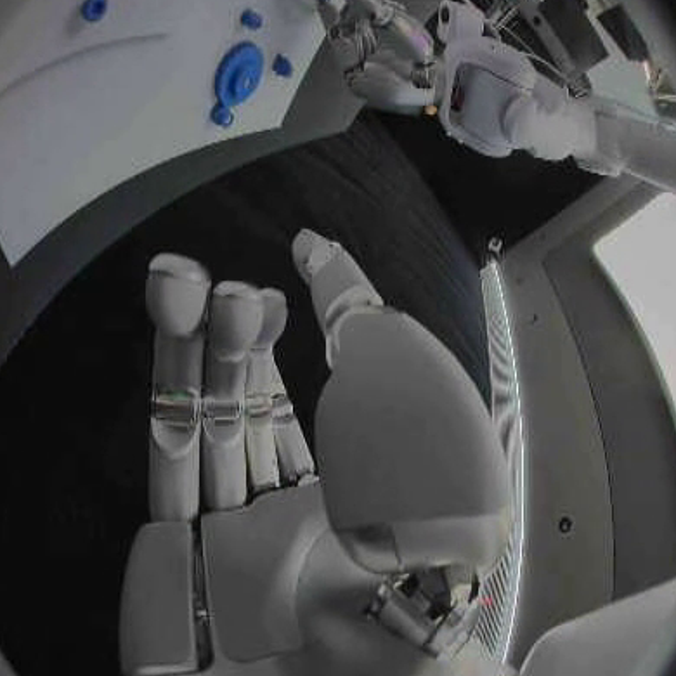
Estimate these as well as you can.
the surface at (458,330) camera range (m): 1.49
the surface at (460,153) camera distance (m): 2.08
camera range to the surface at (437,326) (m): 1.31
depth of the surface at (198,146) (m): 0.20
which farther the surface at (470,338) or the surface at (505,186): surface at (505,186)
distance between the surface at (295,158) and the surface at (470,338) (m): 1.50
the surface at (295,158) distance from viewpoint (m): 1.06
the surface at (198,146) → the surface at (437,326) length (m): 1.34
